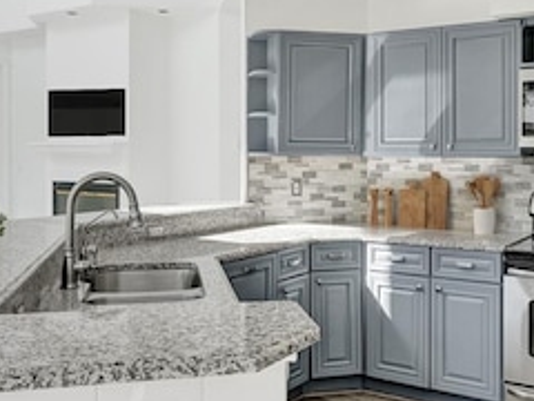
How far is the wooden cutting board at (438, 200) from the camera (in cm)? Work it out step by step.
Opposite edges: (437, 171), (437, 230)
True size: about 36.0 cm
Size in pixels = 230 - 171 = 59 px
Focal length: about 730 px
Distance from the camera = focal length * true size / size in pixels = 730 * 36.0 / 59 = 445.4 cm
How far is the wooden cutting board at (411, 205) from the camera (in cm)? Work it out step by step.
Opposite edges: (412, 182), (411, 229)
True size: about 28.8 cm
Size in pixels = sqrt((412 - 411)^2 + (229 - 182)^2) = 47 px
Distance from the camera = focal length * true size / size in pixels = 730 * 28.8 / 47 = 447.3 cm
